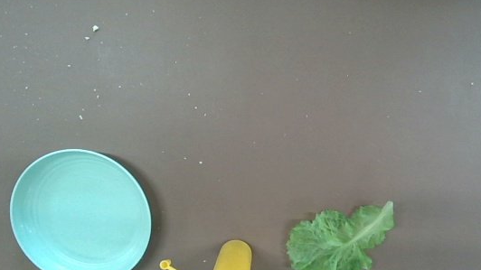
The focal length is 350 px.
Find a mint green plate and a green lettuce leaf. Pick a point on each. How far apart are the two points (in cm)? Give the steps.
Mint green plate: pixel (80, 211), depth: about 50.9 cm
Green lettuce leaf: pixel (327, 246), depth: about 50.0 cm
Gap in the image plane: about 36.3 cm
Depth gap = 50.9 - 50.0 = 0.9 cm
Straight-line distance = sqrt(gap in the image plane^2 + depth gap^2) = sqrt(36.3^2 + 0.9^2) = 36.3 cm
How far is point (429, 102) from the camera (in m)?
0.484
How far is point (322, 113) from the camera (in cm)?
48.7
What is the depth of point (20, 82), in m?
0.483
